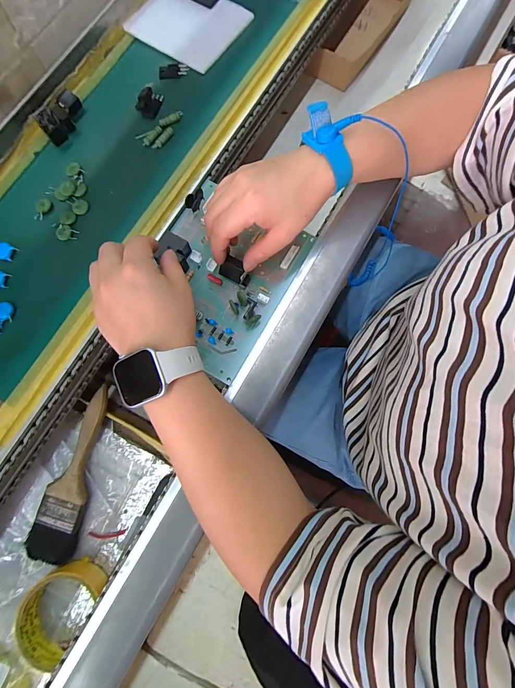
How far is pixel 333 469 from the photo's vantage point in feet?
1.59

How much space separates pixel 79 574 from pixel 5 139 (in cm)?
48.4

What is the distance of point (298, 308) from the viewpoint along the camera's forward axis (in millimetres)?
322

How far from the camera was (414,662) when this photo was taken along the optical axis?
0.16m

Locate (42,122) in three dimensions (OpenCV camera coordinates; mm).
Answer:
(-237, -244, 351)

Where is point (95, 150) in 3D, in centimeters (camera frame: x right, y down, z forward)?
(-18.6, -22.1, 36.3)

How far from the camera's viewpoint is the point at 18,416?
0.30 meters

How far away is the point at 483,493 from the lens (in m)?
0.17

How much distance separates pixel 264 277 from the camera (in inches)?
13.41

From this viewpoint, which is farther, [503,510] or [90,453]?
[90,453]

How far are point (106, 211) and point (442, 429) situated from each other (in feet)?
1.24

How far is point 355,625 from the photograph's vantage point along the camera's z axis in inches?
7.62

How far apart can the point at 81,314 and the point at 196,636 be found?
19.13 inches

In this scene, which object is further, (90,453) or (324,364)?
(324,364)

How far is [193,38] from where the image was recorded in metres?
0.39

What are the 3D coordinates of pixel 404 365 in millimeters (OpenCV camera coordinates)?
(127, 19, 274)

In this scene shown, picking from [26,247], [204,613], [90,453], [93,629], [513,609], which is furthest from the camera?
[204,613]

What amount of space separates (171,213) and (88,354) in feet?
0.57

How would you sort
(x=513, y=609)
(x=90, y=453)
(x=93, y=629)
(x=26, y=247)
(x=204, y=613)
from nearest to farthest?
1. (x=513, y=609)
2. (x=93, y=629)
3. (x=26, y=247)
4. (x=90, y=453)
5. (x=204, y=613)

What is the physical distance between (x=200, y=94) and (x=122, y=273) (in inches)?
11.09

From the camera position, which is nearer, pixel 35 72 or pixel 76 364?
pixel 76 364

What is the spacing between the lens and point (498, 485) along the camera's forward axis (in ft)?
0.56

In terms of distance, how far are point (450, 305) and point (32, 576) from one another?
0.51 meters
